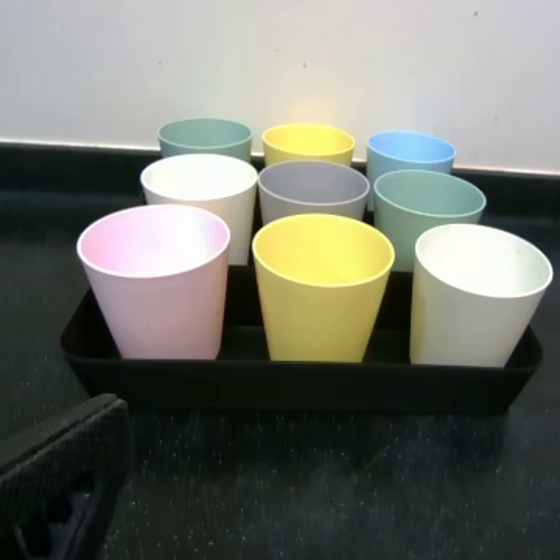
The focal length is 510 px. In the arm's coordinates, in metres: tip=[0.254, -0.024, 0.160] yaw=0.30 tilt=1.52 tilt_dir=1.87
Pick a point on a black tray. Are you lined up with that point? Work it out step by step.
Black tray: at (238, 380)
Spot straight below the gripper: below the image
Offset right in the image ~ -0.055 m
Offset up in the image ~ 0.134 m
Image right, in the arm's axes = (cos(yaw), sin(yaw)) = (cos(0.30), sin(0.30)) = (0.955, 0.296)
Image up, in the arm's axes = (-sin(yaw), cos(yaw)) = (-0.296, 0.955)
Move = offset right * image right + offset up * image up = -0.055 * (0.955, 0.296) + 0.134 * (-0.296, 0.955) = (-0.092, 0.112) m
Target = tip + move = (0.254, -0.024) + (-0.092, 0.112) = (0.162, 0.088) m
Distance to move = sqrt((-0.092)**2 + 0.112**2) = 0.145 m
Lined up (within 0.02 m)? 0.145 >= 0.02, so no
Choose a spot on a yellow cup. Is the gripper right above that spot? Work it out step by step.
Yellow cup: at (325, 255)
Spot straight below the gripper: below the image
Offset right in the image ~ -0.018 m
Offset up in the image ~ 0.201 m
Image right, in the arm's axes = (cos(yaw), sin(yaw)) = (cos(0.30), sin(0.30)) = (0.955, 0.296)
Image up, in the arm's axes = (-sin(yaw), cos(yaw)) = (-0.296, 0.955)
Move = offset right * image right + offset up * image up = -0.018 * (0.955, 0.296) + 0.201 * (-0.296, 0.955) = (-0.077, 0.187) m
Target = tip + move = (0.254, -0.024) + (-0.077, 0.187) = (0.177, 0.163) m
Distance to move = sqrt((-0.077)**2 + 0.187**2) = 0.202 m
Lined up (within 0.02 m)? 0.202 >= 0.02, so no
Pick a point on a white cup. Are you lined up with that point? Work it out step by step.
White cup: at (481, 269)
Spot straight below the gripper: below the image
Offset right in the image ~ 0.076 m
Offset up in the image ~ 0.209 m
Image right, in the arm's axes = (cos(yaw), sin(yaw)) = (cos(0.30), sin(0.30)) = (0.955, 0.296)
Image up, in the arm's axes = (-sin(yaw), cos(yaw)) = (-0.296, 0.955)
Move = offset right * image right + offset up * image up = 0.076 * (0.955, 0.296) + 0.209 * (-0.296, 0.955) = (0.011, 0.222) m
Target = tip + move = (0.254, -0.024) + (0.011, 0.222) = (0.265, 0.198) m
Distance to move = sqrt(0.011**2 + 0.222**2) = 0.222 m
Lined up (within 0.02 m)? 0.222 >= 0.02, so no
